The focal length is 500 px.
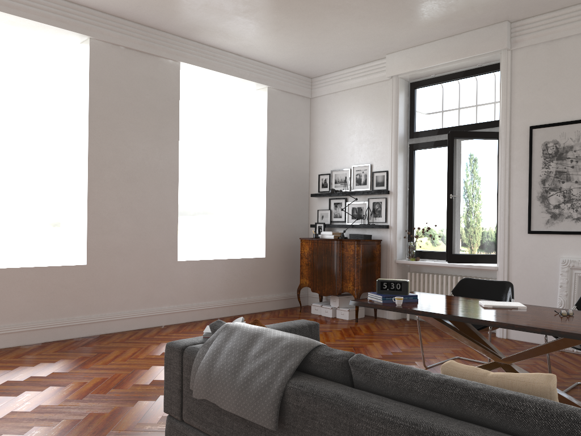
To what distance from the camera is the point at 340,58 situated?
7.77 m

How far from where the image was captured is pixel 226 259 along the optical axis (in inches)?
301

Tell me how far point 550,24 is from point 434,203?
106 inches

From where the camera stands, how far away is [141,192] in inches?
262

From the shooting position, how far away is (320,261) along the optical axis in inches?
305

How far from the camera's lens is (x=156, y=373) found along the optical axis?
15.2 feet

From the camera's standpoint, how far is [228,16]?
6278 mm

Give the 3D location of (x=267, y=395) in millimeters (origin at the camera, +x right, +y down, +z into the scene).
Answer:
(-110, 796, 2406)

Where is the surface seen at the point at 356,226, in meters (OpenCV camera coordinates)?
(1.04, -0.03, 7.92)

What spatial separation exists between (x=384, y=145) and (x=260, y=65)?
7.72 ft

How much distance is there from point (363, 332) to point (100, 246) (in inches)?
139

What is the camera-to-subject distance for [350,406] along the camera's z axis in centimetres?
210

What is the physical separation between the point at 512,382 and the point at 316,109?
7339 millimetres

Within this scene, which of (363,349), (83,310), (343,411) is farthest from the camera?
(83,310)

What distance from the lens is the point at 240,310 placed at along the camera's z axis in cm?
782

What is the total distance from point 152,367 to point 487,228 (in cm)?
455

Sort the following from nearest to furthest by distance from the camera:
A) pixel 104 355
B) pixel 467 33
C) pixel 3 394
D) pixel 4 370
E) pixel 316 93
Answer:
pixel 3 394 < pixel 4 370 < pixel 104 355 < pixel 467 33 < pixel 316 93

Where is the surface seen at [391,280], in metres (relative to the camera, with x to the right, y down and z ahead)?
(0.87, 0.44, 4.30)

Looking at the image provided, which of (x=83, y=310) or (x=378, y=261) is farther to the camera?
(x=378, y=261)

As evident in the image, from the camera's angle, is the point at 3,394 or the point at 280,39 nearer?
the point at 3,394

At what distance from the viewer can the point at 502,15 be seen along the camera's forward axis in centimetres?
615

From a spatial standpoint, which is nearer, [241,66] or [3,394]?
[3,394]

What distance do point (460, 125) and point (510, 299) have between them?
10.3 ft
